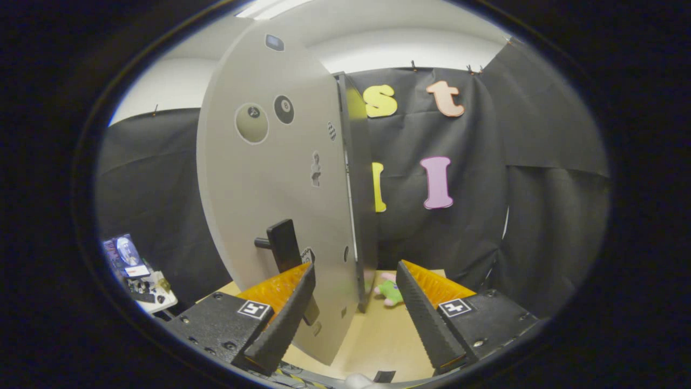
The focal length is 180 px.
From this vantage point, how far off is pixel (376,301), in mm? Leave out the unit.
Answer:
651
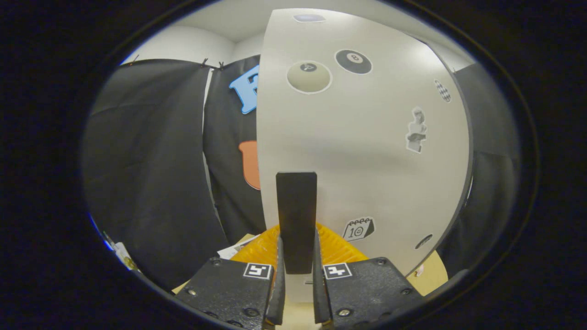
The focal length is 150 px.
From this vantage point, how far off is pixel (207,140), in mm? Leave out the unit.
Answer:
839
